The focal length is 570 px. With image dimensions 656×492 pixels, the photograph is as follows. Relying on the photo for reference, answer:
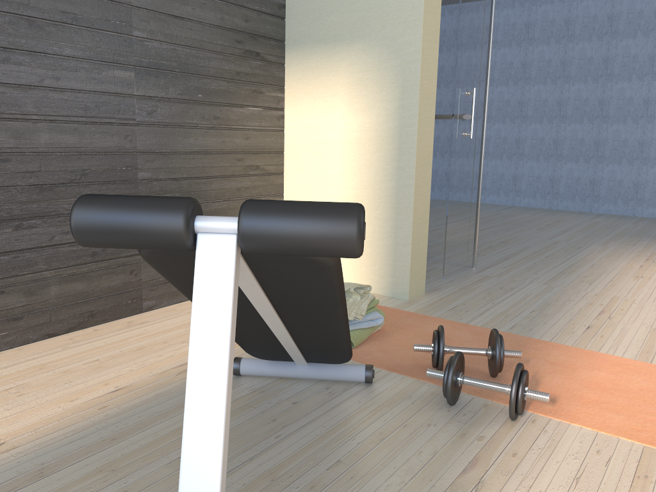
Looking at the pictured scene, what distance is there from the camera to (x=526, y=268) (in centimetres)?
393

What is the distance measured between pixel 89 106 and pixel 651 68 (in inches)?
263

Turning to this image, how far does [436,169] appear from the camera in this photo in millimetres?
3975

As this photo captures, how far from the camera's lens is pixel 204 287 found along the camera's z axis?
0.84 meters

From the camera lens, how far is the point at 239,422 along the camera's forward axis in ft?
5.58

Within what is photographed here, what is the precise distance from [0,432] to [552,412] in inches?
65.2

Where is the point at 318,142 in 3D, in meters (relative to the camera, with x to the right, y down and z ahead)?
(-0.05, -0.59, 3.26)

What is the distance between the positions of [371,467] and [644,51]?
704 centimetres

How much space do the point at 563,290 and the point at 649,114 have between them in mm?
4637

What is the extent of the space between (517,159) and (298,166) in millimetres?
5274

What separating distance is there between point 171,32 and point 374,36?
1.03m

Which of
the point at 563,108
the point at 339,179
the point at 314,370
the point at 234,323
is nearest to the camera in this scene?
the point at 234,323

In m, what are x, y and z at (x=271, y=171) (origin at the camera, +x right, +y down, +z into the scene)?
(-0.33, -0.44, 3.35)

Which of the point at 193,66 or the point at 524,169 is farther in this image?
the point at 524,169

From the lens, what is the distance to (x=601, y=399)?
1912 mm

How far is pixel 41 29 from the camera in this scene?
2173 mm

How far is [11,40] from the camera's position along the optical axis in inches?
82.4

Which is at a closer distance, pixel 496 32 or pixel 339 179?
pixel 339 179

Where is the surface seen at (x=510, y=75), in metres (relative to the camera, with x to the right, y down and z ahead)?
(2.47, -2.31, 7.70)

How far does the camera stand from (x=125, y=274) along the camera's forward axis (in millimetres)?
2621

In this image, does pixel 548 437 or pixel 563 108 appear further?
pixel 563 108

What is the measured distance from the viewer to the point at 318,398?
1.87 meters

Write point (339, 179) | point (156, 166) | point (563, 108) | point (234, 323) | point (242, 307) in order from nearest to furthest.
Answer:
point (234, 323) → point (242, 307) → point (156, 166) → point (339, 179) → point (563, 108)
